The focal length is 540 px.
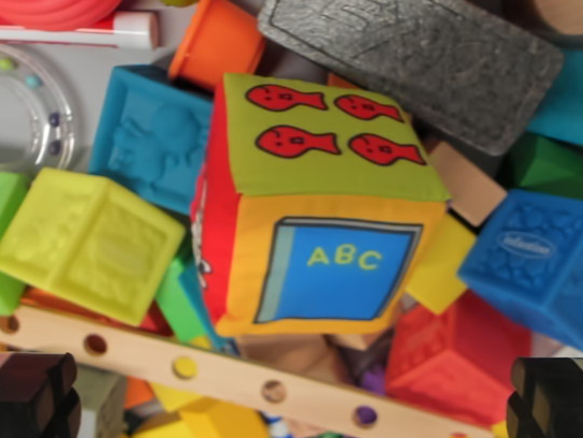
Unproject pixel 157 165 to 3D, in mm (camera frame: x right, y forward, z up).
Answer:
(-63, 261, 25)

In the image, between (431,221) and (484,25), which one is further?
(484,25)

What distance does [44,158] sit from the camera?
30.4 cm

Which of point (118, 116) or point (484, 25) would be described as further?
point (118, 116)

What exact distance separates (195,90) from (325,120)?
98mm

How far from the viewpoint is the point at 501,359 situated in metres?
0.275

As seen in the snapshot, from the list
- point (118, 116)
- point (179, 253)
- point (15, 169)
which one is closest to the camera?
point (118, 116)

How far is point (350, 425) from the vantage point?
284 mm

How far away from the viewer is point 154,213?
0.884 feet

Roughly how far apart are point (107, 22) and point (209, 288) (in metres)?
0.160

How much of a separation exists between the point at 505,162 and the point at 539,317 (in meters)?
0.098

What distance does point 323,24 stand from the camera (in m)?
0.238

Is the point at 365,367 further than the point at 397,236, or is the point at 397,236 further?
the point at 365,367

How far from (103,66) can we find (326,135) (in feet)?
0.544

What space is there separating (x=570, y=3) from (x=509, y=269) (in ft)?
0.400

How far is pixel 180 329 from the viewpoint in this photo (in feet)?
0.955

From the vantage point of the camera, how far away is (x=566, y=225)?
236mm

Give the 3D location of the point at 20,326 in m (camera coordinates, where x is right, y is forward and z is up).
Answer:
(-0.149, 0.308, -0.060)

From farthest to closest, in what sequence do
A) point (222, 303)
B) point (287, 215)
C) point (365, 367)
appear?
point (365, 367), point (222, 303), point (287, 215)

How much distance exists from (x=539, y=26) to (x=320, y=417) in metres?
0.222

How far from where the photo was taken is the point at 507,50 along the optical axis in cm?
22.7

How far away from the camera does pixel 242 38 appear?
0.258 metres

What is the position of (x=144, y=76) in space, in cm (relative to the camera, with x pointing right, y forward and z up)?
(-6.8, 25.7, 6.6)
